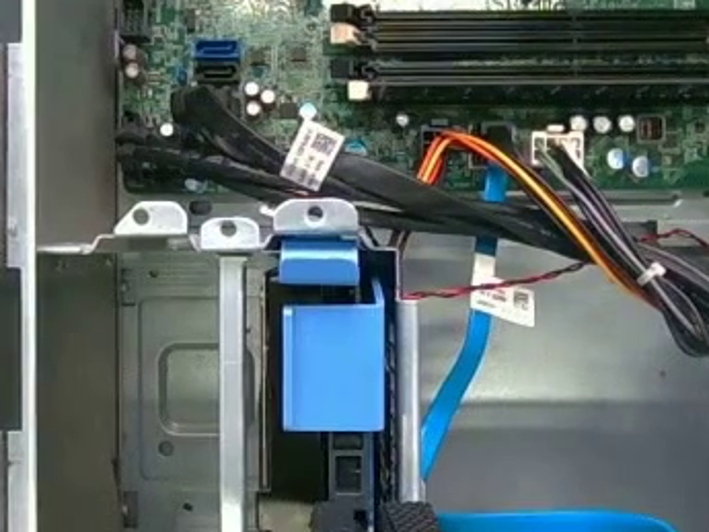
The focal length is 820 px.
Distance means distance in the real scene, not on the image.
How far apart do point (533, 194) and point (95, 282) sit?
0.16 meters

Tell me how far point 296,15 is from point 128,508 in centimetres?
20.6

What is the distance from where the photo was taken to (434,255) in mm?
329

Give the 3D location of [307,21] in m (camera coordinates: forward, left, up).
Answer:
(0.311, 0.018, 0.095)

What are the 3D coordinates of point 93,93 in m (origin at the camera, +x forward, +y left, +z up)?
(0.266, 0.087, 0.058)

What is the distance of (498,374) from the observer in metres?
0.34

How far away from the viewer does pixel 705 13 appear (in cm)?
30.9

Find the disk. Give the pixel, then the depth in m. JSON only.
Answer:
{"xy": [333, 364], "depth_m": 0.171}

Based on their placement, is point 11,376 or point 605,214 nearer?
point 11,376

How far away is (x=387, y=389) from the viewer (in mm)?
182

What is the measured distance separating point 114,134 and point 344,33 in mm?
93

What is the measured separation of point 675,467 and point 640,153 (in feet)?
0.42

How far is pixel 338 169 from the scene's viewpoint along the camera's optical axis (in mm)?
246

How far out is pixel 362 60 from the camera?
305mm

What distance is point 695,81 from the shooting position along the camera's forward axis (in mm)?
284

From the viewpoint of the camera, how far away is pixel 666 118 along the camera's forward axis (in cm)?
31.5

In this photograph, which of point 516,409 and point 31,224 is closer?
point 31,224

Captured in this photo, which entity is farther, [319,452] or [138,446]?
[138,446]
